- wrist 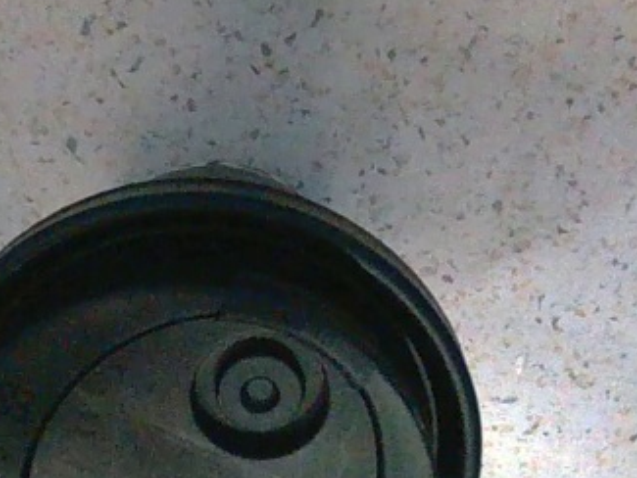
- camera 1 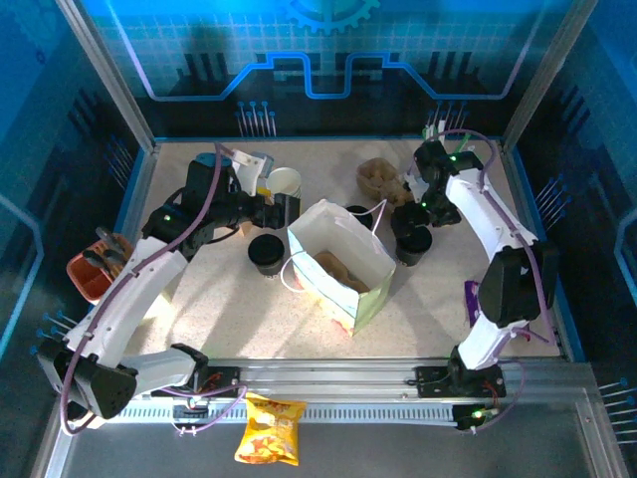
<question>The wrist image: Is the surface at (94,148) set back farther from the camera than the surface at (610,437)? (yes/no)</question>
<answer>no</answer>
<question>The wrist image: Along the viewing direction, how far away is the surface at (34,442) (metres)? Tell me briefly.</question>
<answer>Around 0.100 metres.</answer>
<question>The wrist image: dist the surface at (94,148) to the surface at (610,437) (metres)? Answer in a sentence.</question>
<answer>I'd say 0.179 metres.</answer>
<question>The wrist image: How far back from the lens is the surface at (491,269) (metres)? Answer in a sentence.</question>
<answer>That's 0.229 metres.</answer>
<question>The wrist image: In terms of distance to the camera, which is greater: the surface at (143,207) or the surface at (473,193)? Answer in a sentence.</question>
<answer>It's the surface at (473,193).</answer>
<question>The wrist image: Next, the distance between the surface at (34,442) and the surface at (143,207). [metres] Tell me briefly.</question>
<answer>Straight line: 0.036 metres.</answer>
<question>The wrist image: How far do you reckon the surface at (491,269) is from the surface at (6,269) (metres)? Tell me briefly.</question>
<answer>Best guess: 0.155 metres.</answer>
